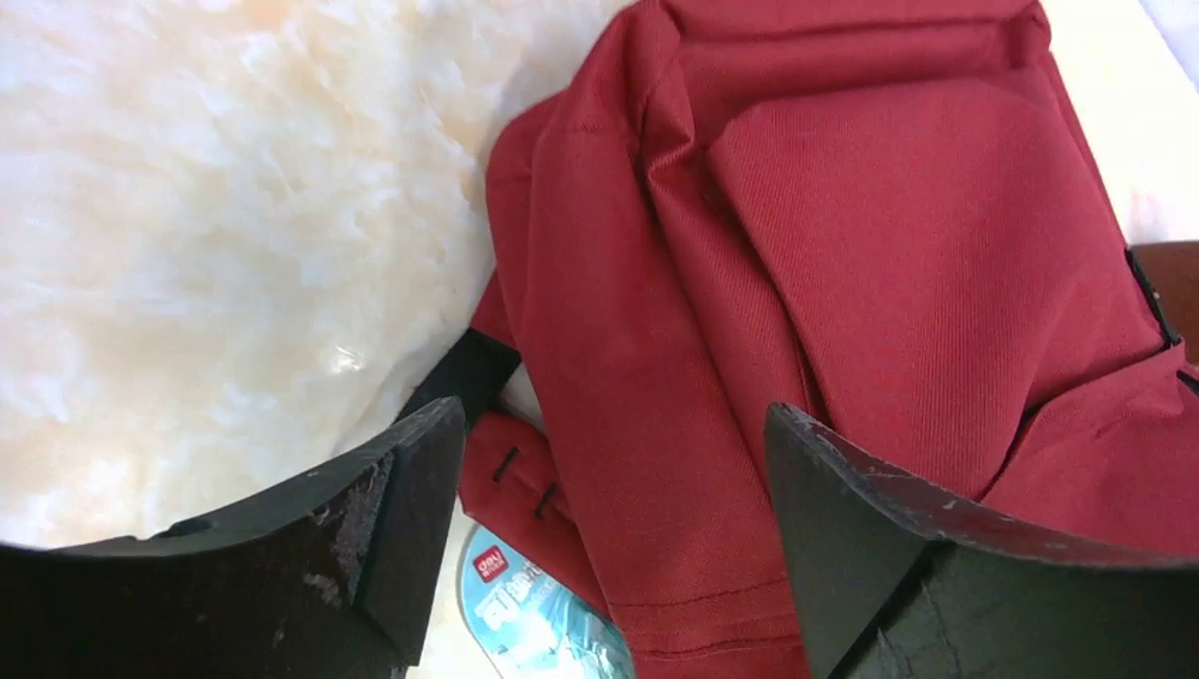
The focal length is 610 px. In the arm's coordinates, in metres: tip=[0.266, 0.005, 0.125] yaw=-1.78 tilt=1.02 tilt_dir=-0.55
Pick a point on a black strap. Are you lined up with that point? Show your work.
Black strap: pixel (472, 371)
Spot straight below the gripper: (482, 402)
Gap right in the image: about -0.005 m
Gap up in the image: about 0.012 m
Image right, in the arm's axes = (cos(yaw), sin(yaw)) = (cos(-1.78), sin(-1.78)) = (-0.208, -0.978)
Image up, in the arm's axes = (-sin(yaw), cos(yaw)) = (0.978, -0.208)
Move = gap right * image right + gap up * image up = -0.005 * (-0.208, -0.978) + 0.012 * (0.978, -0.208) = (0.013, 0.002) m
Target = tip + move = (0.266, 0.005) + (0.013, 0.002) = (0.279, 0.007) m
Length of the move = sqrt(0.013^2 + 0.002^2) = 0.013 m
Lined up (within 0.02 m)? 0.013 < 0.02, so yes
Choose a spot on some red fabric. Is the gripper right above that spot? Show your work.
Red fabric: pixel (805, 229)
Spot straight below the gripper: (482, 402)
Gap right in the image: about 0.081 m
Gap up in the image: about 0.059 m
Image right, in the arm's axes = (cos(yaw), sin(yaw)) = (cos(-1.78), sin(-1.78)) = (-0.208, -0.978)
Image up, in the arm's axes = (-sin(yaw), cos(yaw)) = (0.978, -0.208)
Move = gap right * image right + gap up * image up = 0.081 * (-0.208, -0.978) + 0.059 * (0.978, -0.208) = (0.041, -0.091) m
Target = tip + move = (0.266, 0.005) + (0.041, -0.091) = (0.307, -0.086) m
Length of the move = sqrt(0.041^2 + (-0.091)^2) = 0.100 m
Lined up (within 0.02 m)? 0.100 >= 0.02, so no
